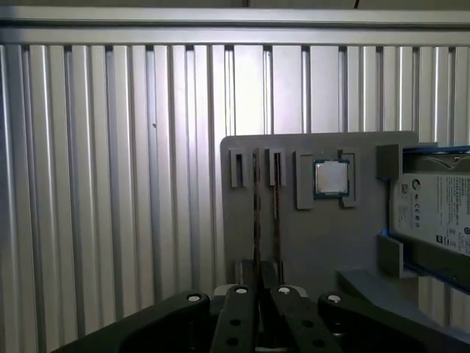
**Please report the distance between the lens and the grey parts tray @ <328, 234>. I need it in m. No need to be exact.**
0.30

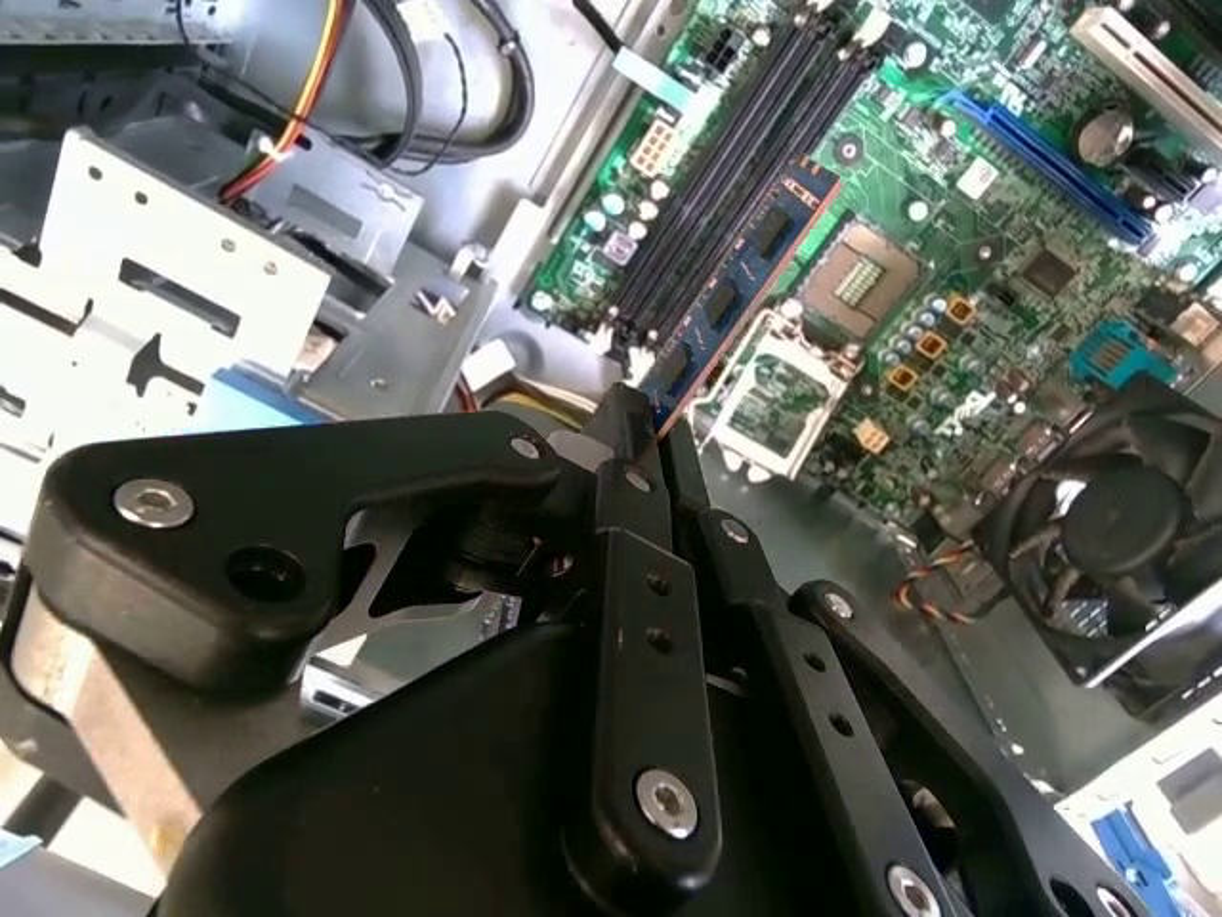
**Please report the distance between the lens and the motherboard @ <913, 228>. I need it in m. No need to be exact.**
0.31

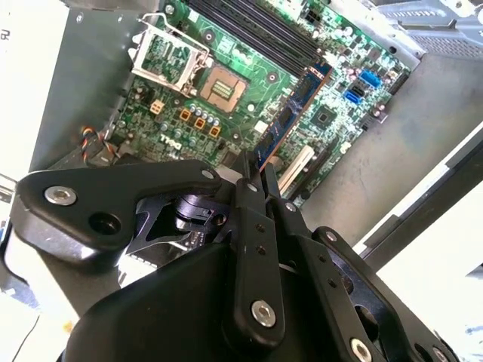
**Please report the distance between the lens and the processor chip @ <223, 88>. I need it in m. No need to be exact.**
0.32

